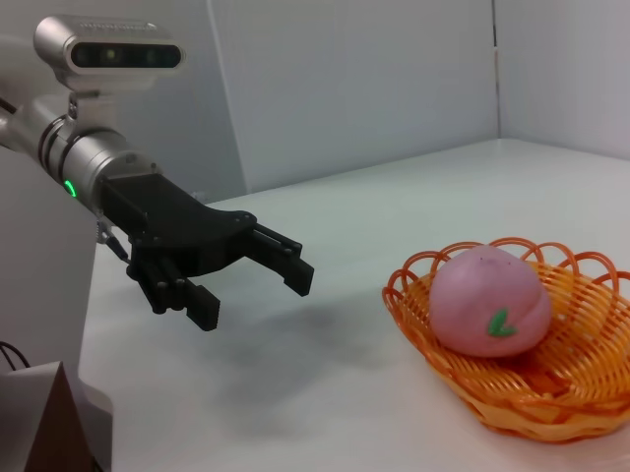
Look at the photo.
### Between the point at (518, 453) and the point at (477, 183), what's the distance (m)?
0.461 m.

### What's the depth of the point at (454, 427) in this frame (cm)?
29.3 cm.

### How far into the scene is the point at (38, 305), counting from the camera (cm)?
118.2 cm.

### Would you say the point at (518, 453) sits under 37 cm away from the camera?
Yes.

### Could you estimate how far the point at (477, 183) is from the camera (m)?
0.691 m.

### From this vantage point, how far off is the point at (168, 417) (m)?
0.342 m.

